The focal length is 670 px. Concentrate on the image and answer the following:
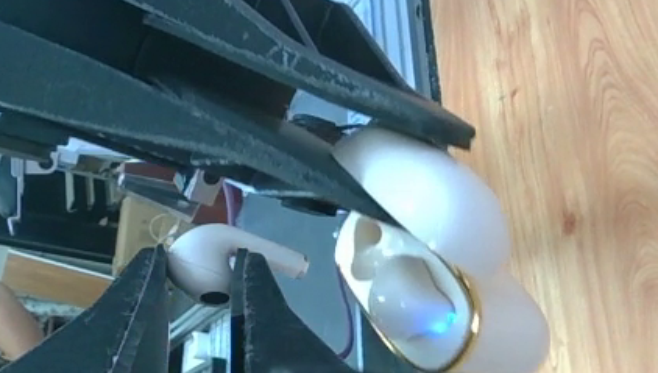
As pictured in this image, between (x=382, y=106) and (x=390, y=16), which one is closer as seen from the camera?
(x=382, y=106)

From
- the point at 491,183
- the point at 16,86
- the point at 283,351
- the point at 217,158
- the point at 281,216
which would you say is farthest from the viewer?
the point at 281,216

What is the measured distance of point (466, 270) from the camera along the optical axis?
0.417 ft

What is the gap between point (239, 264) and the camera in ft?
0.423

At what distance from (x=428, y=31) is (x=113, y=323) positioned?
69.8cm

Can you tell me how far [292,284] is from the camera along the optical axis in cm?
88.0

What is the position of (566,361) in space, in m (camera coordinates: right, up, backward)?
(0.157, -0.118, -0.481)

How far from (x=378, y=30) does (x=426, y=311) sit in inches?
28.21

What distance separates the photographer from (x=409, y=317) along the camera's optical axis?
0.135m

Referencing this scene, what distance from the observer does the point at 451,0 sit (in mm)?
699

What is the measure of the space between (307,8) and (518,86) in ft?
1.389

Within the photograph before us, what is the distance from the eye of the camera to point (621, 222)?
0.468 meters

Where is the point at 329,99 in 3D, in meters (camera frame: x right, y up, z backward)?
(0.000, 0.018, -0.144)

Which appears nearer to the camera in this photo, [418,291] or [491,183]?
[418,291]

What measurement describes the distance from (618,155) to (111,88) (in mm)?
408

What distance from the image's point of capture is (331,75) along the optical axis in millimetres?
141

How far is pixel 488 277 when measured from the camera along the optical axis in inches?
5.22

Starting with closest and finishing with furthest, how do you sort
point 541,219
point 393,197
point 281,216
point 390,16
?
1. point 393,197
2. point 541,219
3. point 390,16
4. point 281,216

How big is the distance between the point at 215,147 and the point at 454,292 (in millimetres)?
59

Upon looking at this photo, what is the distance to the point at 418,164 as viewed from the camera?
133mm

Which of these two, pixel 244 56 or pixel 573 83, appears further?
pixel 573 83

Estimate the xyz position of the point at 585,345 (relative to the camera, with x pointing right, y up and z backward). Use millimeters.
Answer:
(165, -104, -471)

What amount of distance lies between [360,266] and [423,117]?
0.037 metres
